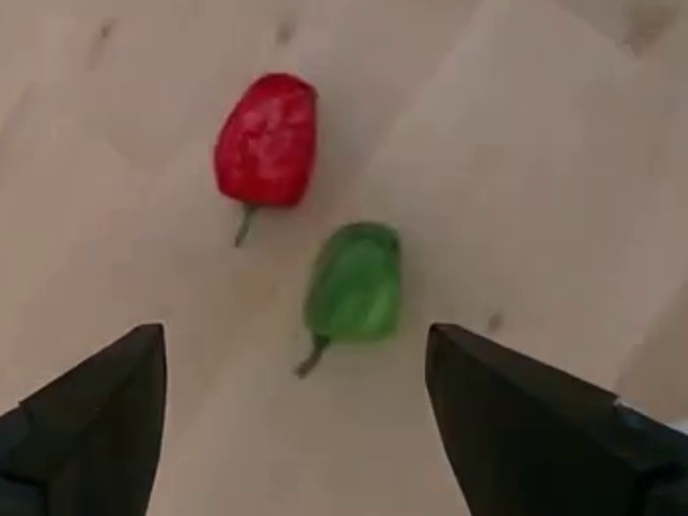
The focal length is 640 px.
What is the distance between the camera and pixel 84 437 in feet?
0.209

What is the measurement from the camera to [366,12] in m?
0.174

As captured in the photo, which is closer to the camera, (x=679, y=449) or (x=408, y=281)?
(x=679, y=449)

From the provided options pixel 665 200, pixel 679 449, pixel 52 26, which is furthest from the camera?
pixel 665 200

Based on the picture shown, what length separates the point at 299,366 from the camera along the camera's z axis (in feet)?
0.591

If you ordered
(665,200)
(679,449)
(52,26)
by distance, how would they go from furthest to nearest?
(665,200) > (52,26) > (679,449)

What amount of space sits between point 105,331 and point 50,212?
0.121ft

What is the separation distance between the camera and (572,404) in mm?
80

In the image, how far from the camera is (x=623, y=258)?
0.614 ft

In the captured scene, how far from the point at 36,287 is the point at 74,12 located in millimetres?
77

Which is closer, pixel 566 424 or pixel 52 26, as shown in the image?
pixel 566 424

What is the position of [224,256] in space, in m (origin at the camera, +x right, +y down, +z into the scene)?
(-0.033, -0.001, 0.175)

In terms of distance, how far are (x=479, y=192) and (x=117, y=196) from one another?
99mm

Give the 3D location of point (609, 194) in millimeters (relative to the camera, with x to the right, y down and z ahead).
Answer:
(70, -17, 185)

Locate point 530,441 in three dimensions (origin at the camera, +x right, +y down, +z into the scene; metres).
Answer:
(0.022, 0.022, 0.080)

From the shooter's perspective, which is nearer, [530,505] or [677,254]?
[530,505]

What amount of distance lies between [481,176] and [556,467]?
0.378 ft

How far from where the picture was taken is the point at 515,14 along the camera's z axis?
7.03 inches

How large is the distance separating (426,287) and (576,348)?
45 millimetres

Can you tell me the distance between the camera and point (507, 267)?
18.4cm

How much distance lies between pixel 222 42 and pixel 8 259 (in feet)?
0.280

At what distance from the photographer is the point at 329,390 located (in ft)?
0.596

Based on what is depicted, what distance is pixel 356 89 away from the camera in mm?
176
